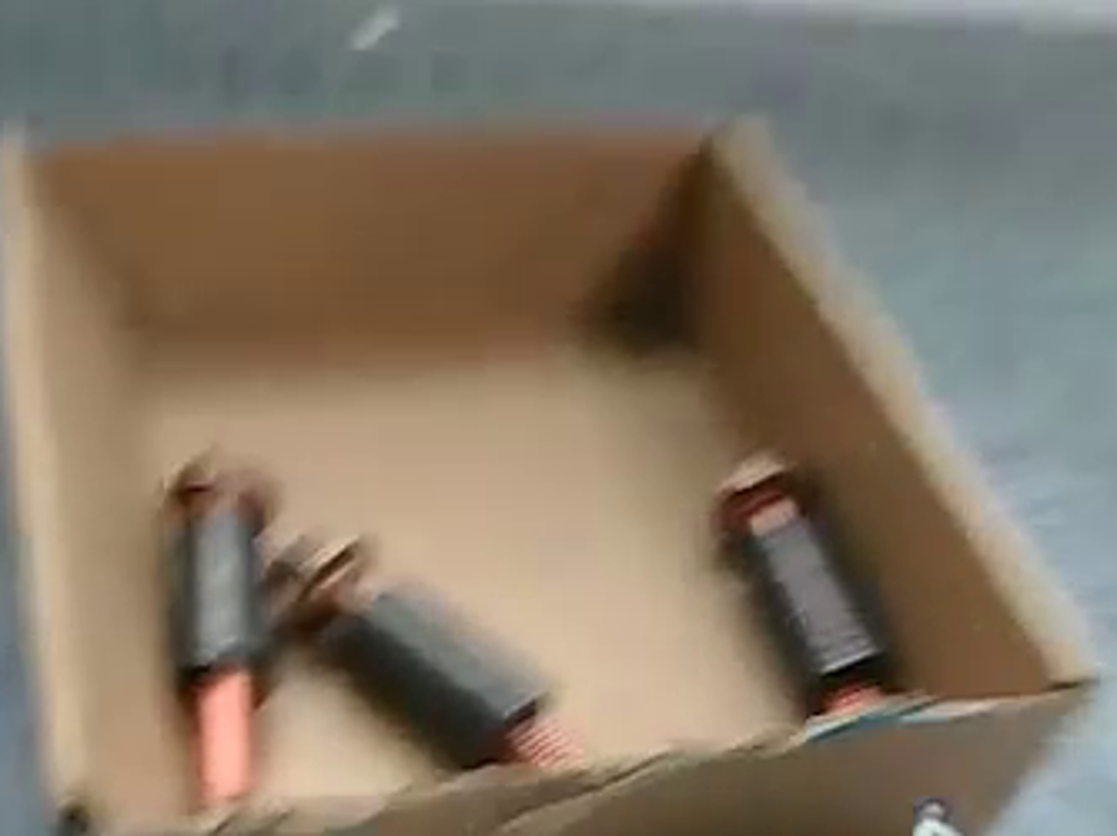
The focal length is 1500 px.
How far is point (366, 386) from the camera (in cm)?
32.8
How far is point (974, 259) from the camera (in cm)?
39.0
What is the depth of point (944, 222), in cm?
40.0
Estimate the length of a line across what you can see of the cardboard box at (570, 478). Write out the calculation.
True size ≈ 15.6 cm
Endpoints: (20, 559), (940, 424)
Size in the image = √((940 − 20)² + (559 − 424)²) = 930 px
